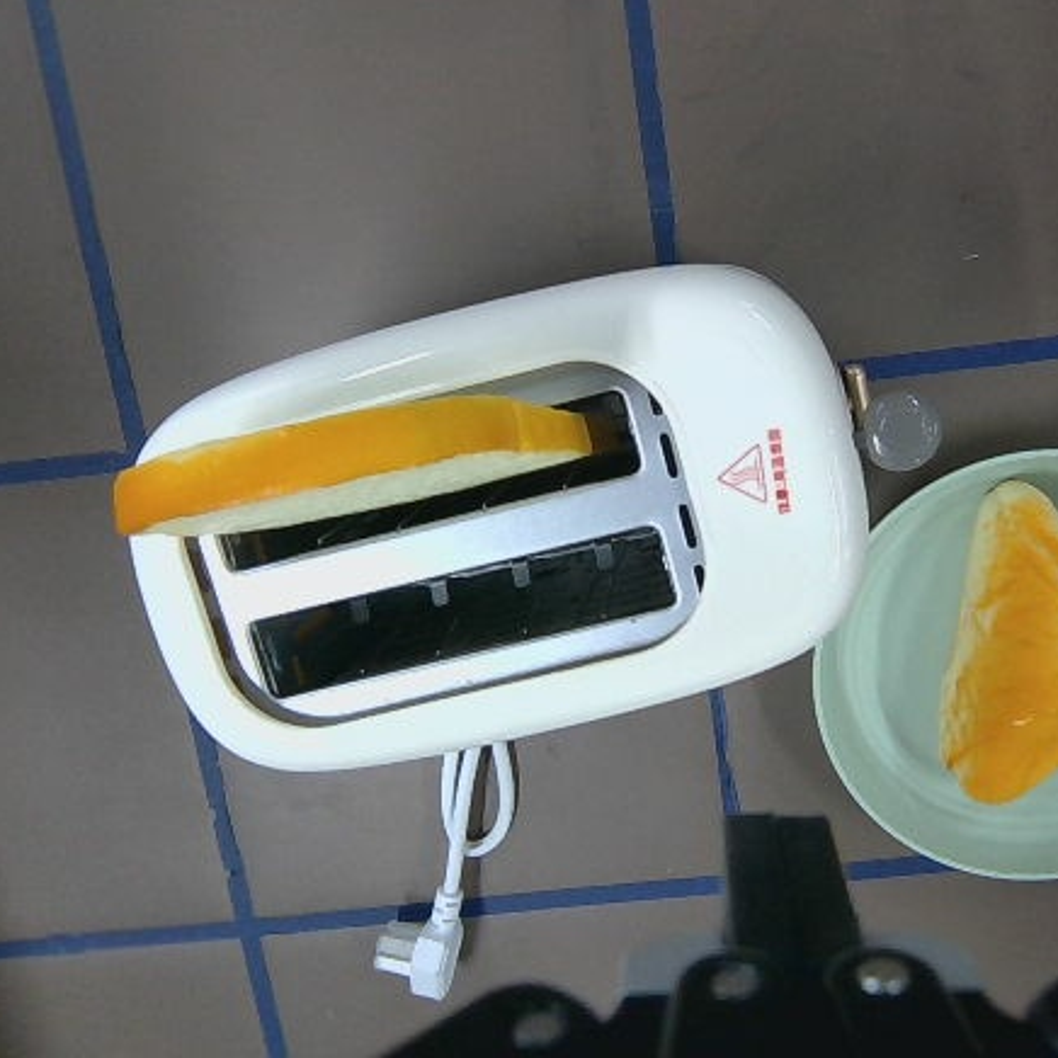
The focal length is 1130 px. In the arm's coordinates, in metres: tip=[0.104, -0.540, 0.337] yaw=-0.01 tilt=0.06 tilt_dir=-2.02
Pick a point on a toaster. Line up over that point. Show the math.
Toaster: pixel (651, 571)
Spot straight below the gripper: (748, 574)
Gap right in the image ~ -0.030 m
Gap up in the image ~ -0.003 m
Image right, in the arm's axes = (cos(yaw), sin(yaw)) = (cos(-0.01), sin(-0.01)) = (1.000, -0.010)
Image up, in the arm's axes = (-sin(yaw), cos(yaw)) = (0.010, 1.000)
Move = gap right * image right + gap up * image up = -0.030 * (1.000, -0.010) + (-0.003) * (0.010, 1.000) = (-0.030, -0.003) m
New position = tip + move = (0.104, -0.540) + (-0.030, -0.003) = (0.074, -0.543) m
Distance to move = sqrt((-0.030)**2 + (-0.003)**2) = 0.030 m
Lined up to begin with (within 0.02 m)? 0.030 >= 0.02, so no
